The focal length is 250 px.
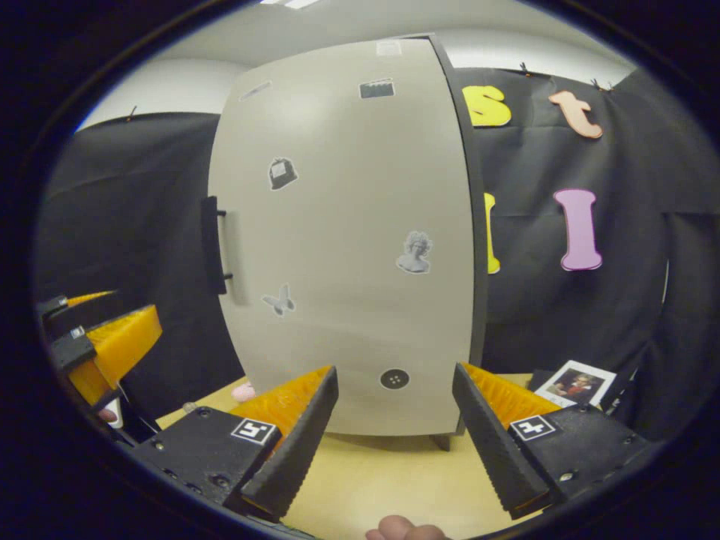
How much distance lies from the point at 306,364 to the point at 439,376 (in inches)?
6.35

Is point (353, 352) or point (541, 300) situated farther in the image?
point (541, 300)

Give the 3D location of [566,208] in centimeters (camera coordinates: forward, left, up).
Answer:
(49.1, -58.8, 21.1)

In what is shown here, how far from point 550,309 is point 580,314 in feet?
0.39

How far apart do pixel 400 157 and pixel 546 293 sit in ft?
2.01

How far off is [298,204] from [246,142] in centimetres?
13.8

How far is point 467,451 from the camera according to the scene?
297 mm

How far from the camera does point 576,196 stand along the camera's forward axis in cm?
47.1

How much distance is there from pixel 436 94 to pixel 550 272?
60.8 cm

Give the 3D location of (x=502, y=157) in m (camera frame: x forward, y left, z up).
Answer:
(0.614, -0.450, 0.425)

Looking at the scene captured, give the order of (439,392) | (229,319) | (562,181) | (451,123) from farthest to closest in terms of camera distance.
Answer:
(562,181), (229,319), (439,392), (451,123)

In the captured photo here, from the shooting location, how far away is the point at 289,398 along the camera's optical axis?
0.354 feet

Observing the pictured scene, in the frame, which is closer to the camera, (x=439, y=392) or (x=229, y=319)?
(x=439, y=392)

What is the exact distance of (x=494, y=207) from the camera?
0.62m

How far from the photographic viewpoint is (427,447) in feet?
1.08

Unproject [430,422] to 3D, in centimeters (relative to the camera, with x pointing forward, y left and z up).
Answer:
(25.2, -8.6, -23.0)

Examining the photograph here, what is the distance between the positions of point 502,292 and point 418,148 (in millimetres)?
553

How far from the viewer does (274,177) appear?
24.7 cm

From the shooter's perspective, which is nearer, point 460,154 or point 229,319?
point 460,154

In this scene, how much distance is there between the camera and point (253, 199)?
10.20 inches

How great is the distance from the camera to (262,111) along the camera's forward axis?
0.783 ft

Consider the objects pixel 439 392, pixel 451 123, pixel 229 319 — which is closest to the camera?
pixel 451 123

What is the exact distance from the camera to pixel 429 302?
22.5 cm
